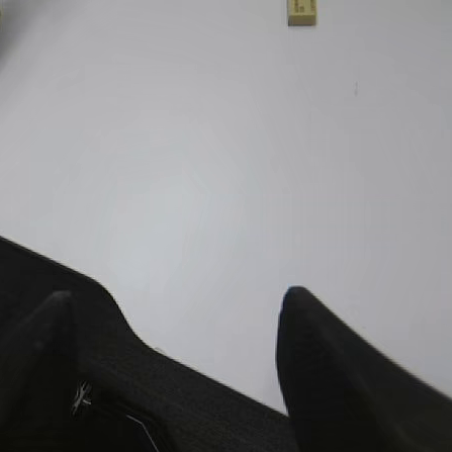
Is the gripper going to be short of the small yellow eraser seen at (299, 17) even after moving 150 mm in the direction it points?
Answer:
Yes.
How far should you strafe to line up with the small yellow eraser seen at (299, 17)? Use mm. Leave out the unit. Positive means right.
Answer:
101
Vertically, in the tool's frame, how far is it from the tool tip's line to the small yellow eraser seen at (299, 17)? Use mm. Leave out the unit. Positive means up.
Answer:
58
